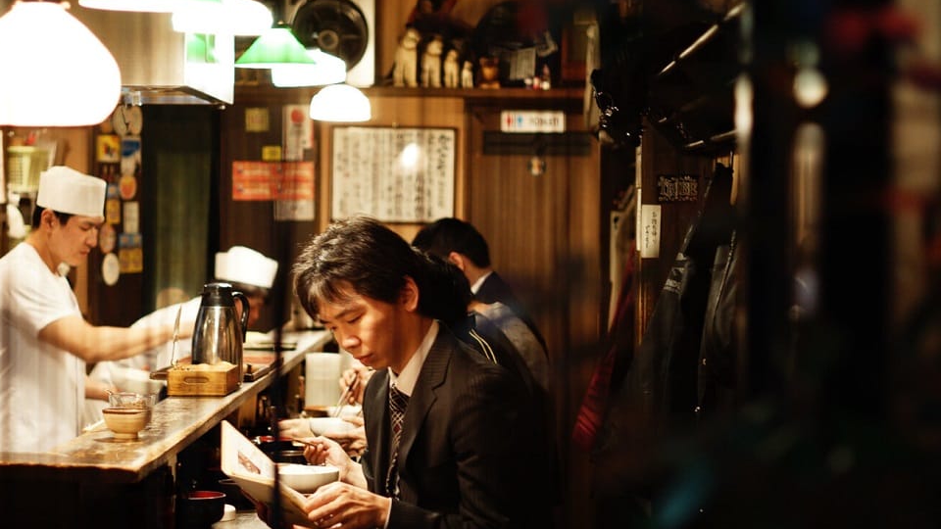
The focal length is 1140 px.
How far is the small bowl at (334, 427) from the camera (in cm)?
422.3
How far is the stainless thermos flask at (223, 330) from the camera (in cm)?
456.2
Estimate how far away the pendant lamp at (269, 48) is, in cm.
447.7
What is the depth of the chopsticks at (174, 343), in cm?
494.9
